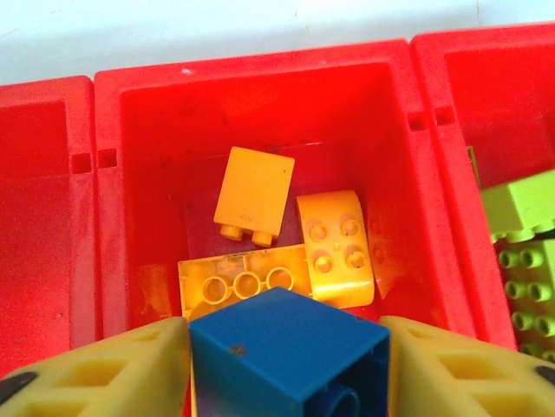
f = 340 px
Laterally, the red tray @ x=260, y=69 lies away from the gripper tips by 0.9 centimeters to the left.
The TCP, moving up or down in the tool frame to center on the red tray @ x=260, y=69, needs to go 6.3 centimeters up.
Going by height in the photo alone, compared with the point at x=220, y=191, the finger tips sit lower.
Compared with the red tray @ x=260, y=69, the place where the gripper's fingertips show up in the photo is lower.
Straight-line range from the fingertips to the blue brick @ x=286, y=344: 2.2 centimeters.
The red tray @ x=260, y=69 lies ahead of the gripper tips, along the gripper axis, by 6.8 centimeters.
